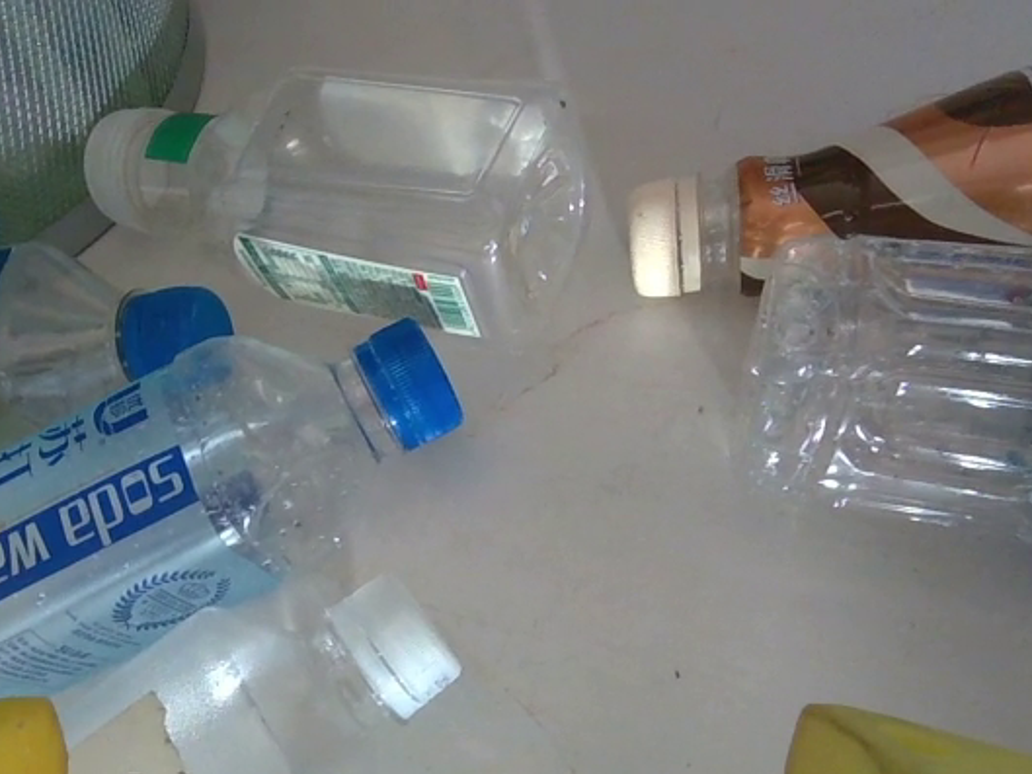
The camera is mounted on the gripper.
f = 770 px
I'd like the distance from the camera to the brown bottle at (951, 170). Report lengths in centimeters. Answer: 17.4 centimeters.
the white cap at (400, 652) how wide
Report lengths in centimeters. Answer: 1.8 centimeters.
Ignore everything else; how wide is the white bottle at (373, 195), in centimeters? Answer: 6.4 centimeters.
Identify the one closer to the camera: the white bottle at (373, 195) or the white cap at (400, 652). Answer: The white cap.
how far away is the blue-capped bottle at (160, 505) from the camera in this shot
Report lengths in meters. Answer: 0.174 meters.
